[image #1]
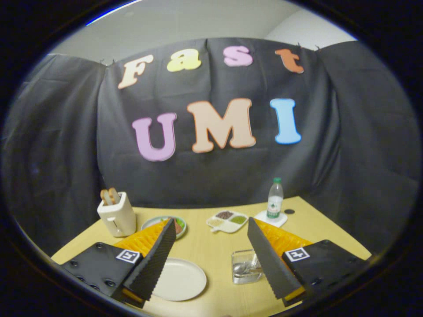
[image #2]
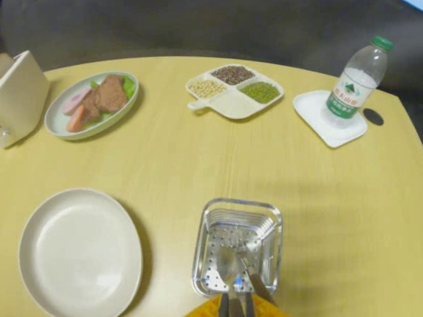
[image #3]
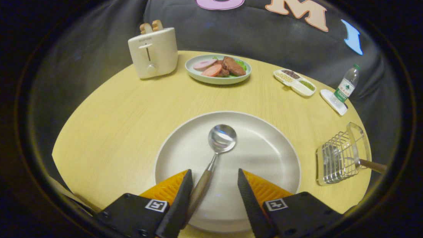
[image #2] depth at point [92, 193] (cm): 30.9
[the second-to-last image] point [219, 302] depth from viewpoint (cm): 11.0
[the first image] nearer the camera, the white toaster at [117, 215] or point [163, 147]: white toaster at [117, 215]
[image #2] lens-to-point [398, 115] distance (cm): 44.1
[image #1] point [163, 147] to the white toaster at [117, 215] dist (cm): 48.1
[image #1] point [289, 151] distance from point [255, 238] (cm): 75.2
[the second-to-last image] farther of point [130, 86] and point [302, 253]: point [130, 86]
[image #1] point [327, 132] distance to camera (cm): 67.9
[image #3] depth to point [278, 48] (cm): 45.1
